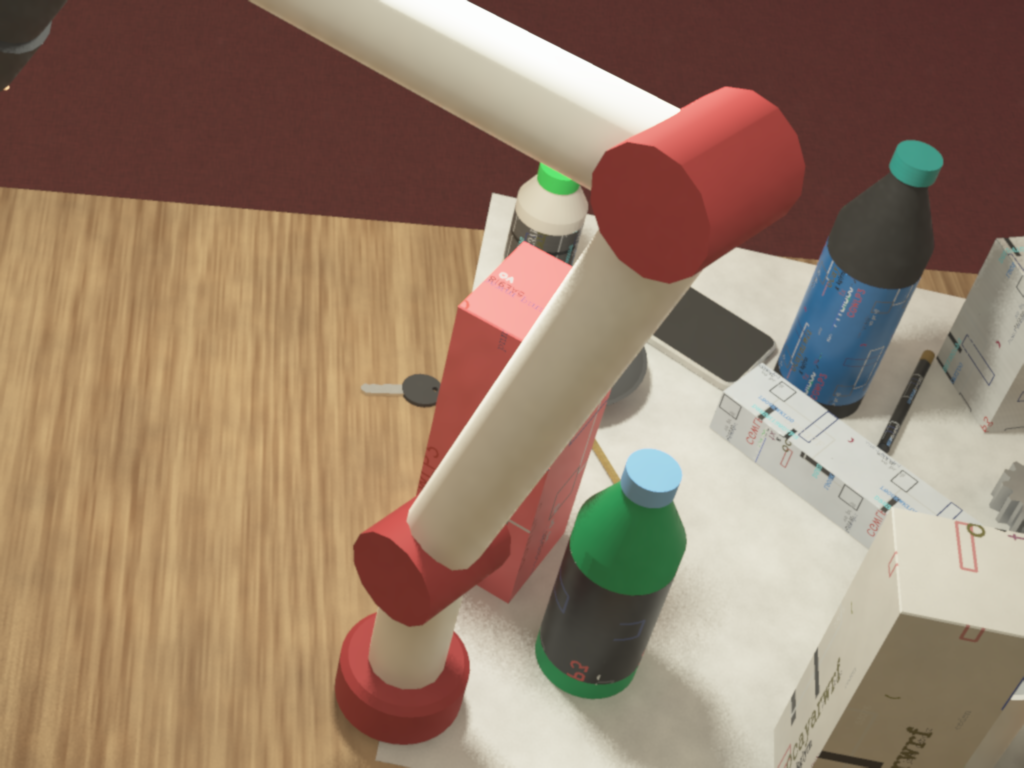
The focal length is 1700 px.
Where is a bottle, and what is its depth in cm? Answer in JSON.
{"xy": [613, 580], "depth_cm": 89.9}
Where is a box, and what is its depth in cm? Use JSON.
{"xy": [822, 456], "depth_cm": 109.6}
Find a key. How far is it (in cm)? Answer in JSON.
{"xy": [410, 390], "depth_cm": 111.6}
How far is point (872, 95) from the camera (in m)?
3.009
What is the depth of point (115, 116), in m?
2.577
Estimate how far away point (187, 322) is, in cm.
112.7
